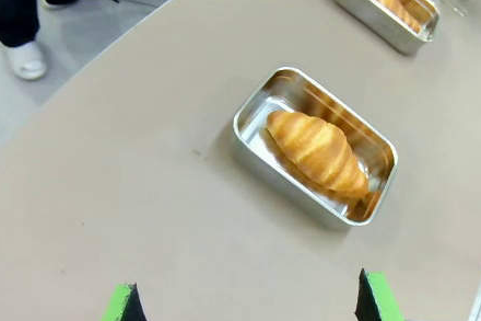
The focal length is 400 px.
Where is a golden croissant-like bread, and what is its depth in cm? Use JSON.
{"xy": [308, 140], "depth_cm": 44.1}
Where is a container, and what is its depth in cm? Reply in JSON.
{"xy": [291, 91], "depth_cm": 46.6}
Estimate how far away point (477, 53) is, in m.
0.701
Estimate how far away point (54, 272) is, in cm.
35.0
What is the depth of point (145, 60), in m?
0.463
